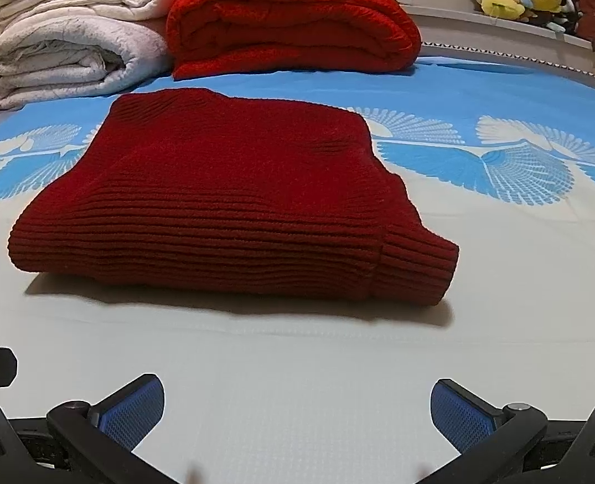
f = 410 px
Input: Report the depth value at the surface at (381, 290).
Output: About 26.2 cm.
Input: I'd like the distance from the camera to the surface at (269, 406).
Output: 21.8 cm.
Input: hey which is further back, the surface at (575, 282) or the surface at (519, 363)
Output: It would be the surface at (575, 282).
Input: Where along the depth axis is the surface at (211, 421), counting from the camera?
Output: I'd say 21.0 cm.
Input: Where along the depth axis is the surface at (354, 4), counting from the camera?
Output: Around 79.5 cm.
Input: Tell me how far into the scene the surface at (400, 332) sits, measured from the camera.
Output: It's about 25.9 cm away.
Input: The surface at (400, 332) from the surface at (519, 363), distance?
Output: About 8.2 cm apart.
